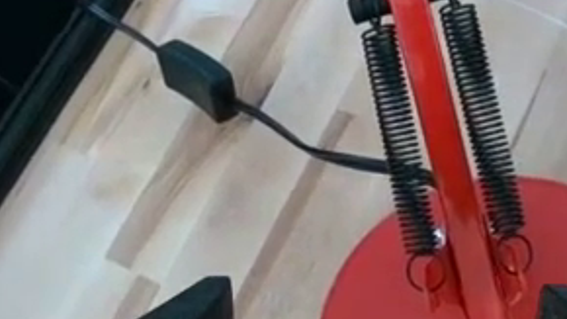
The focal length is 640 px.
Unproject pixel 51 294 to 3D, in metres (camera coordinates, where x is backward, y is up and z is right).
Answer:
(-0.352, -0.075, -0.127)

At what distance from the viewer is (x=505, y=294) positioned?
0.573 feet

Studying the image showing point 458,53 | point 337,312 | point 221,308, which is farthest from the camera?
point 337,312

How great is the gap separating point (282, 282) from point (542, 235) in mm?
122

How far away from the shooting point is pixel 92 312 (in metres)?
0.335

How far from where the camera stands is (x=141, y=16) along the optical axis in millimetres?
429

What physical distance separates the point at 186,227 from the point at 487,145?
206 mm

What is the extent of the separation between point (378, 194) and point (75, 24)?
0.799 ft

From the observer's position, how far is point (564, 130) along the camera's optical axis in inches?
11.06

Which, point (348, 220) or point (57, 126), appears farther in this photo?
point (57, 126)

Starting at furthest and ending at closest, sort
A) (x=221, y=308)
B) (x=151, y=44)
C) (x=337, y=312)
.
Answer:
(x=151, y=44), (x=337, y=312), (x=221, y=308)

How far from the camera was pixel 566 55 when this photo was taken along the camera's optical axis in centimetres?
29.8

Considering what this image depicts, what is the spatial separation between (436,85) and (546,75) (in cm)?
15.5

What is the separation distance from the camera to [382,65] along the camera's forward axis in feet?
0.571

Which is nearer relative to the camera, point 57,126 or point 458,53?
point 458,53

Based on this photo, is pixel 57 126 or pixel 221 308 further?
pixel 57 126

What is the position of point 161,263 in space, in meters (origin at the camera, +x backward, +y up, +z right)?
(-0.332, -0.054, -0.063)

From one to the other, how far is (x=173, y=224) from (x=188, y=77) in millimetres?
78

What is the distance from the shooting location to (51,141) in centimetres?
40.9

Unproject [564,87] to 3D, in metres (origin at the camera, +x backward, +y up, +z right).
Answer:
(-0.291, 0.034, 0.132)

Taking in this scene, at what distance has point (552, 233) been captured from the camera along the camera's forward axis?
23.4 cm

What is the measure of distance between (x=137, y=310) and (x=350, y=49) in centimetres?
17.8

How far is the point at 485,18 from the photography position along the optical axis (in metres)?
0.326
